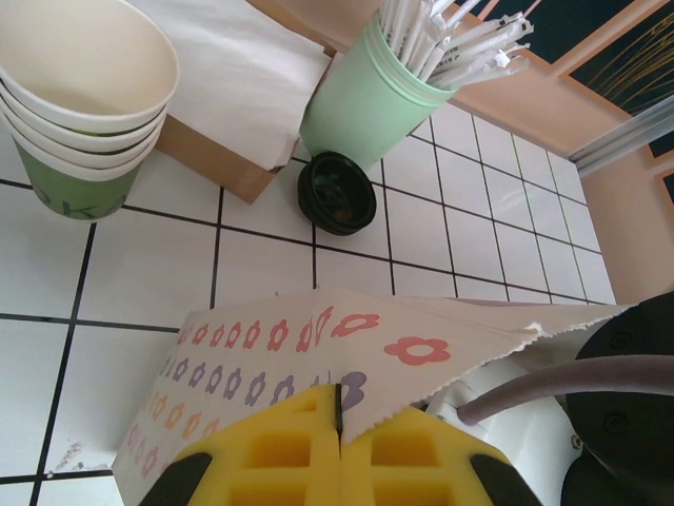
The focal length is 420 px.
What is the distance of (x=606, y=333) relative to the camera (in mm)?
115

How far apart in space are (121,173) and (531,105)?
0.705 meters

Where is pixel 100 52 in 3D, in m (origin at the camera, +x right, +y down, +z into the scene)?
(-0.134, -0.116, 0.235)

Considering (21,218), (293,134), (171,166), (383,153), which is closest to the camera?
(21,218)

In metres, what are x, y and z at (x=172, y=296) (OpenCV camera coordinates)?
(-0.134, 0.034, 0.343)

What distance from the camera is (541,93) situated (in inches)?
27.79

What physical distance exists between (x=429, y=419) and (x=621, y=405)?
6.4 centimetres

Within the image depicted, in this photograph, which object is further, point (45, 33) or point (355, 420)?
point (45, 33)

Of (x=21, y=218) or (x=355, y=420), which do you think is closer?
(x=355, y=420)

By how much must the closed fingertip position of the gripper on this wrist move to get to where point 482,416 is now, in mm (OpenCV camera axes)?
(50, 22, 51)

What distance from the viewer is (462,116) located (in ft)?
2.214

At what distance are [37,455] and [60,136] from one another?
0.664 ft

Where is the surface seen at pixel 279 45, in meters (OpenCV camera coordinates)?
(-0.060, -0.225, 0.445)

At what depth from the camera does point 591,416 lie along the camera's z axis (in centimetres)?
10.9

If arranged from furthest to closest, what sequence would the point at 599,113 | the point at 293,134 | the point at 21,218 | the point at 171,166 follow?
the point at 599,113 > the point at 293,134 > the point at 171,166 > the point at 21,218

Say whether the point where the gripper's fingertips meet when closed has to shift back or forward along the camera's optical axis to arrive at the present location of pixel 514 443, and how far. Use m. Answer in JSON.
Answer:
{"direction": "forward", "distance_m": 0.072}

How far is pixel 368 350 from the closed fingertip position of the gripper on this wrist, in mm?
14

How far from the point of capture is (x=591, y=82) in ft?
2.260

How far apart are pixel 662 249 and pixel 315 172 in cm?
67.4

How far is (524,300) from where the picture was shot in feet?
1.923

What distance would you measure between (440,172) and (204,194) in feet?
1.123

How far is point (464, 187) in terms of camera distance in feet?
1.991

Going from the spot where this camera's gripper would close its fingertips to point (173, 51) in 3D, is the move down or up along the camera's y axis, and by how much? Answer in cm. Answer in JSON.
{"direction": "up", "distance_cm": 15.3}

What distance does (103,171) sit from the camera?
0.819 ft

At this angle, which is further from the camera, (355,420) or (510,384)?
(510,384)

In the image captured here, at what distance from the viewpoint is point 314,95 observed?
45.8 cm

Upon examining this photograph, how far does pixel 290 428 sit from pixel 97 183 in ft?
0.828
